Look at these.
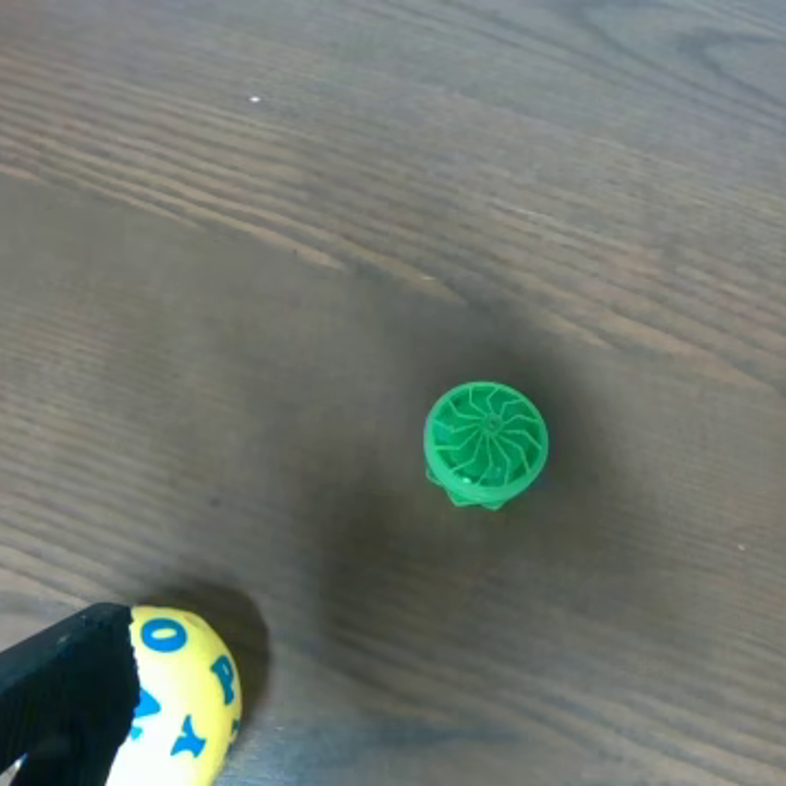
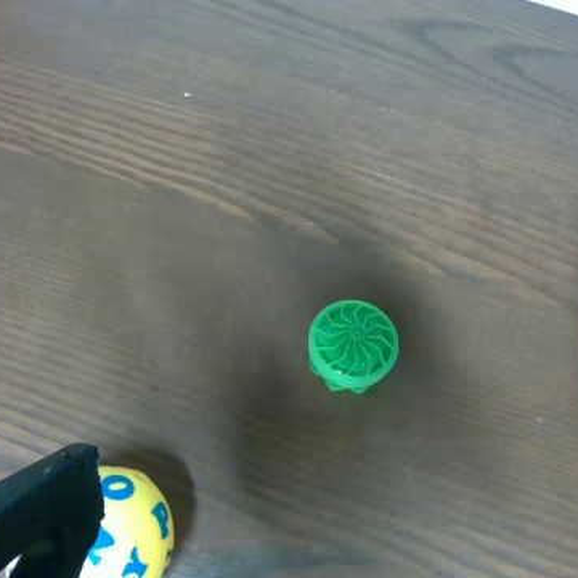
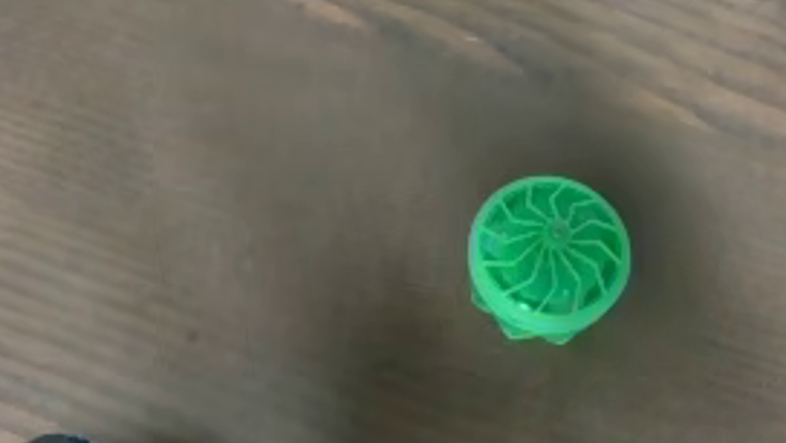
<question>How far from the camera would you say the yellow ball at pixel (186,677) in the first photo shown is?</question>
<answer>0.212m, roughly.</answer>
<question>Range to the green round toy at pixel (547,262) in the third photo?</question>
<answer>The green round toy at pixel (547,262) in the third photo sits about 0.294m away.</answer>
